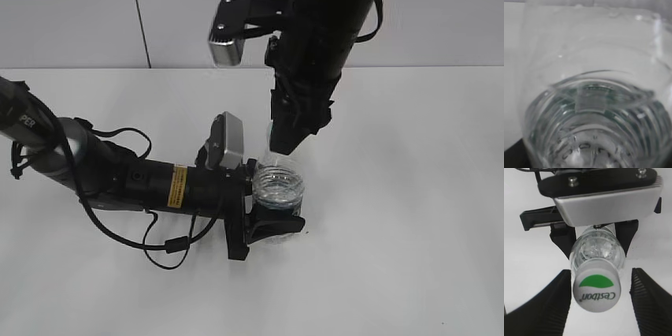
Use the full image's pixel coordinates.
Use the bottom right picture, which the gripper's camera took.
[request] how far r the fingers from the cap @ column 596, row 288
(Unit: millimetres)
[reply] 14 millimetres.
